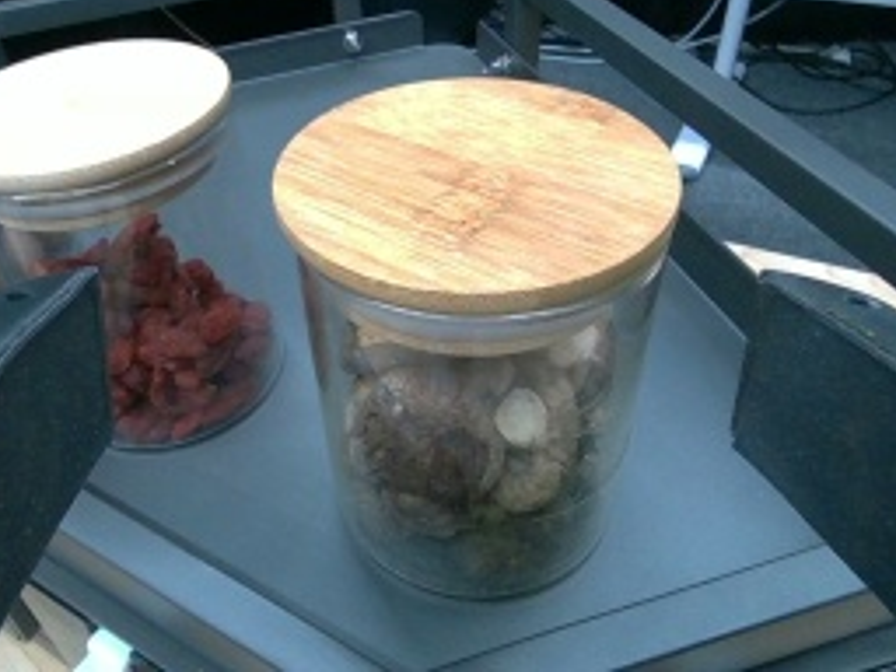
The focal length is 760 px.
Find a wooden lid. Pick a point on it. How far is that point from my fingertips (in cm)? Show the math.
Where the fingertips would meet: at (415, 296), depth ≈ 11.2 cm
Wooden lid: at (477, 194), depth ≈ 12.2 cm
Forward = object depth - fingertip depth = 12.2 - 11.2 = 1.0 cm
Right of the fingertips ≈ 1.1 cm
Down from the fingertips ≈ -1.6 cm
Distance = √(forward² + right² + down²) = √(1.0² + 1.1² + (-1.6)²) = 2.2 cm
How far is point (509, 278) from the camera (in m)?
0.106
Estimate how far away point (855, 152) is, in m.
1.539
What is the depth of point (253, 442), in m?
0.197
